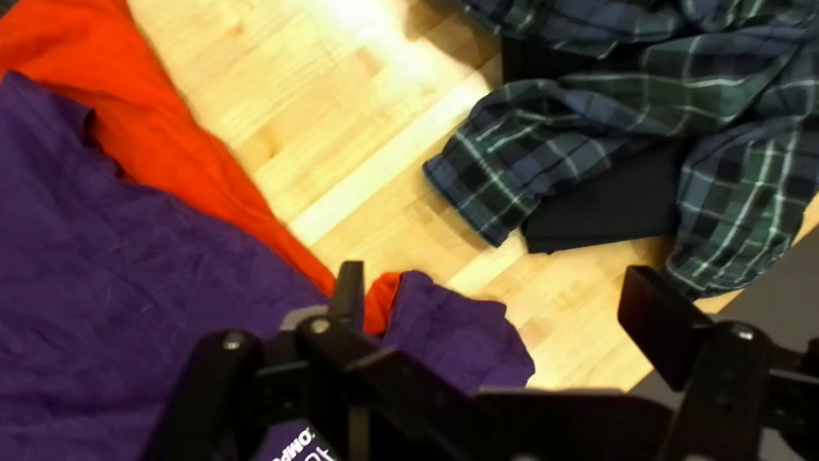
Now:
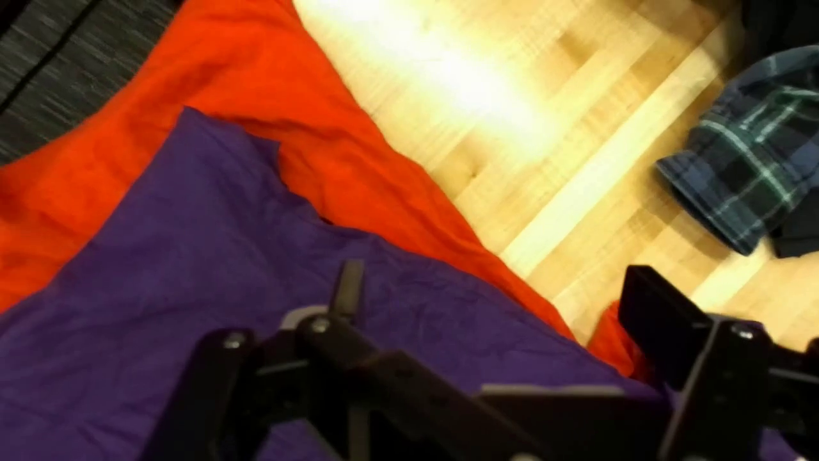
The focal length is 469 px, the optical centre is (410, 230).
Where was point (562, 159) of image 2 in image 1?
[350, 151]
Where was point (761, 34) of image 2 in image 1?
[510, 66]
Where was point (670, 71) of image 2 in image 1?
[450, 88]
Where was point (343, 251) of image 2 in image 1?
[135, 203]
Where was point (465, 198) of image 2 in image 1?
[262, 173]
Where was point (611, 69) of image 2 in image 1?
[399, 81]
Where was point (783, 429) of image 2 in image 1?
on the gripper
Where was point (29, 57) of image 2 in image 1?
out of view
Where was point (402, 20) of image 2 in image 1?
[220, 20]
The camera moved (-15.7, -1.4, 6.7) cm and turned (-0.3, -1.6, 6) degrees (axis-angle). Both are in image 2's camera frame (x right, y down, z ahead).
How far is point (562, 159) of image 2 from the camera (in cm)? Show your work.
In image 1: (350, 151)
Lens distortion: small
Without the rotation = (350, 151) rotated by (0.3, 1.6, -6) degrees = (355, 155)
Shift in x = 355 − 562 = -207 px
Pixels from centre = 355 − 410 = -55 px
Depth = (focal length × move right − pixels from centre × move ahead) ÷ shift = (469 × (-15.7) − (-55) × 6.7) ÷ (-207) = (-7363.3 − (-368.5)) ÷ (-207) = -6994.8 ÷ (-207) = 33.8 cm
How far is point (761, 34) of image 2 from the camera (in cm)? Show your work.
In image 1: (510, 66)
Lens distortion: small
Without the rotation = (510, 66) rotated by (0.3, 1.6, -6) degrees = (506, 52)
Shift in x = 506 − 761 = -255 px
Pixels from centre = 506 − 410 = 96 px
Depth = (focal length × move right − pixels from centre × move ahead) ÷ shift = (469 × (-15.7) − 96 × 6.7) ÷ (-255) = (-7363.3 − 643.2) ÷ (-255) = -8006.5 ÷ (-255) = 31.4 cm
